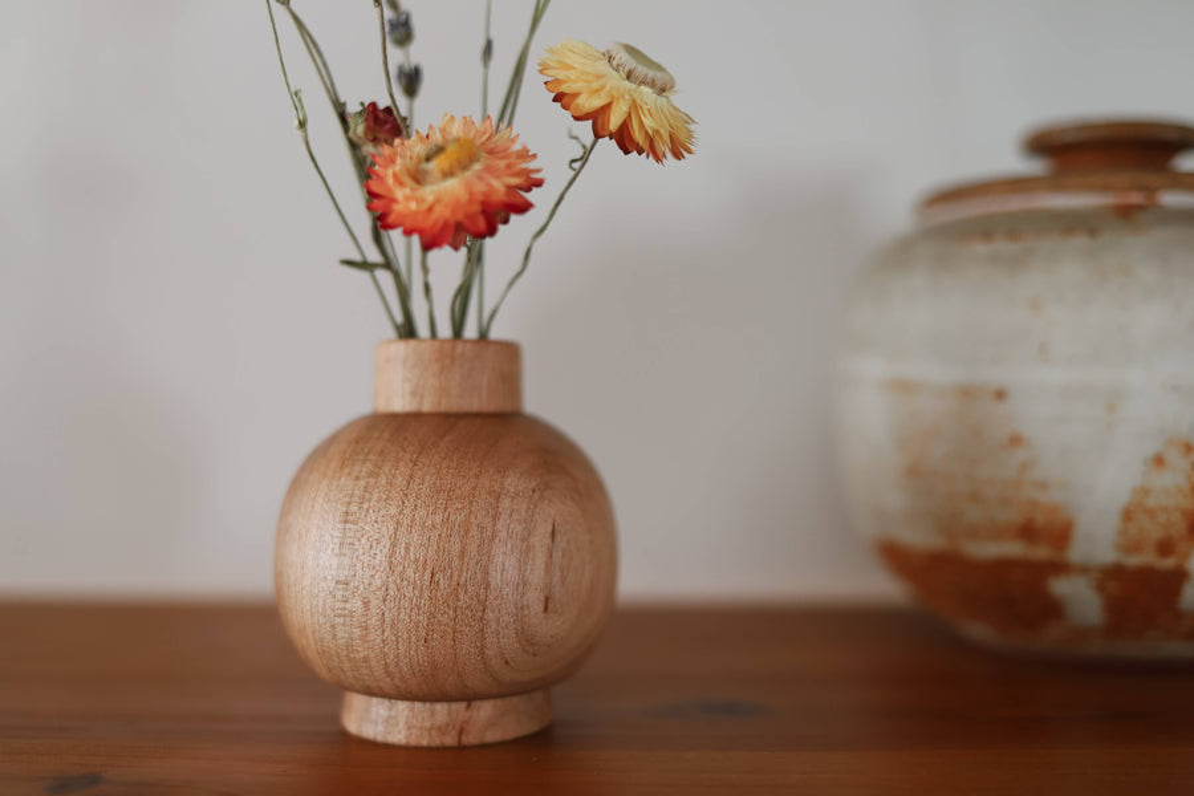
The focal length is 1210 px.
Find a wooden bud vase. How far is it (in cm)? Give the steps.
Pixel: (446, 551)
Edge pixels: (438, 742), (450, 340)
Apparent size = √((450 − 438)² + (742 − 340)²) = 402 px
Physical size ≈ 10.4 cm
Depth = focal length × physical size ÷ apparent size = 1210 × 10.4 ÷ 402 = 31.3 cm
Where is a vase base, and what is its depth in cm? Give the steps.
Pixel: (446, 718)
Edge pixels: (340, 721), (549, 718)
Apparent size = √((549 − 340)² + (721 − 718)²) = 209 px
Physical size ≈ 5.7 cm
Depth = focal length × physical size ÷ apparent size = 1210 × 5.7 ÷ 209 = 33.0 cm
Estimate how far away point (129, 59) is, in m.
0.473
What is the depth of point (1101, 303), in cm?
37.5
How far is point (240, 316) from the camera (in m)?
0.477
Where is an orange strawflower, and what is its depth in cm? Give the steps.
Pixel: (451, 182)
Edge pixels: (372, 197), (539, 169)
Apparent size = √((539 − 372)² + (197 − 169)²) = 169 px
Physical size ≈ 4.2 cm
Depth = focal length × physical size ÷ apparent size = 1210 × 4.2 ÷ 169 = 30.1 cm
